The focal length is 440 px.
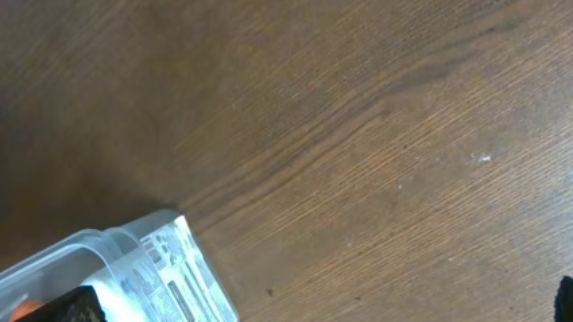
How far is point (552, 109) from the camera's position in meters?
0.26

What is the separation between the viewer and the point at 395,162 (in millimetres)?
293

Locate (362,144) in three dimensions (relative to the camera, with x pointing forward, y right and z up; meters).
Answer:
(0.298, 0.052, 0.011)

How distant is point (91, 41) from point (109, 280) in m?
0.19

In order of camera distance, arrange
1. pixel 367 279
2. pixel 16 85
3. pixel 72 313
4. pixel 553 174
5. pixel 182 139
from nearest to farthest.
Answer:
pixel 72 313 → pixel 553 174 → pixel 367 279 → pixel 182 139 → pixel 16 85

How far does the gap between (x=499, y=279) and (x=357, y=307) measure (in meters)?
0.10

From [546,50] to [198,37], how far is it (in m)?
0.23

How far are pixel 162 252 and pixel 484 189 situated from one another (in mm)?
217

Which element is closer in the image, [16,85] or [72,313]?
[72,313]

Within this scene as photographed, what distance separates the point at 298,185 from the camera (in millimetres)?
315

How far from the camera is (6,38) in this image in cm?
36.2

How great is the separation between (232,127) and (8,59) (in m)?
0.20

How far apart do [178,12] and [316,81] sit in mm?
113

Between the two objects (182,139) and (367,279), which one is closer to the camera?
(367,279)

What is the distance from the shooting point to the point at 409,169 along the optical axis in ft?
0.96

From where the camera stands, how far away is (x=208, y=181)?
334mm

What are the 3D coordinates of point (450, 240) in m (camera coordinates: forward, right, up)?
(0.292, 0.112, -0.054)

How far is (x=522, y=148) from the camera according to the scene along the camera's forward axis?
0.27 m

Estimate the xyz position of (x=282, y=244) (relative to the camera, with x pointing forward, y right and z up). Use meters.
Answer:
(0.327, -0.002, -0.062)

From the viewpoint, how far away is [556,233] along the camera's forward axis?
0.895ft

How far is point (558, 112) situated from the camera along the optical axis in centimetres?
26.0

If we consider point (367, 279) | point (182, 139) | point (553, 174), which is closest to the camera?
point (553, 174)
